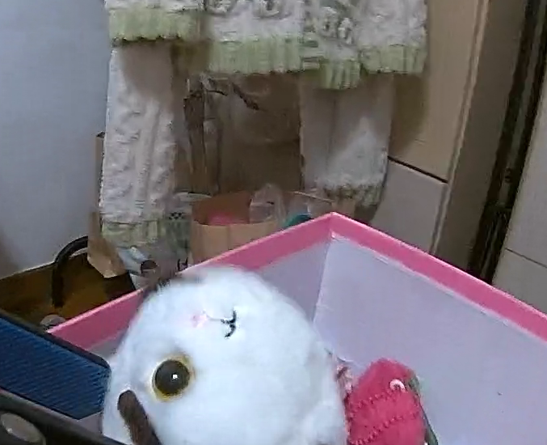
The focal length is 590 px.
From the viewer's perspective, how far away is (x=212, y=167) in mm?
1493

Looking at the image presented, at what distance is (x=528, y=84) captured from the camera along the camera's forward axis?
0.900 meters

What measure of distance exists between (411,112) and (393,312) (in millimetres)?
923

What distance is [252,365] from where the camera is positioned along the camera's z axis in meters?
0.121

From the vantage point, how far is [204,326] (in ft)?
0.411

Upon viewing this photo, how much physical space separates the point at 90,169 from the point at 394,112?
2.564ft

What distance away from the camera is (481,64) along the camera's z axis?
42.19 inches

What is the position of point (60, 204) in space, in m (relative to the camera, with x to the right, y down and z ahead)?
(-0.545, -0.060, 1.492)

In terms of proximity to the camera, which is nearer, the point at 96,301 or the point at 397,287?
the point at 397,287

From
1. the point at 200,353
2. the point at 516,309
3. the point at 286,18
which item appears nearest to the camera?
the point at 200,353

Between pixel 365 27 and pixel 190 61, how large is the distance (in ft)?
1.036

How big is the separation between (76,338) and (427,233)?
1.071 m

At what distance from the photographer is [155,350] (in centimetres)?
12.6

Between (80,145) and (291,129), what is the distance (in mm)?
542

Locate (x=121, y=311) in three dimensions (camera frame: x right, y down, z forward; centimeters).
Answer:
(-6.0, 3.4, 23.3)

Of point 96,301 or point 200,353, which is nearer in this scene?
point 200,353

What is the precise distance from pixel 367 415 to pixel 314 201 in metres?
0.829

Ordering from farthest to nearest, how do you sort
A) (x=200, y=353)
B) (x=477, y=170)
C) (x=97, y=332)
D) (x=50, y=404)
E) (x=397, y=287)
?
(x=477, y=170), (x=397, y=287), (x=97, y=332), (x=50, y=404), (x=200, y=353)

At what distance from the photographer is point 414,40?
996mm

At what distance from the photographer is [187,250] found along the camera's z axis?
1.220m

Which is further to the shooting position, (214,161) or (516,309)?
(214,161)

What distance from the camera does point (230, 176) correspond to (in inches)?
58.40

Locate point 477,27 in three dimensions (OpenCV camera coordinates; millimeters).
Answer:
(375, -373, 1035)
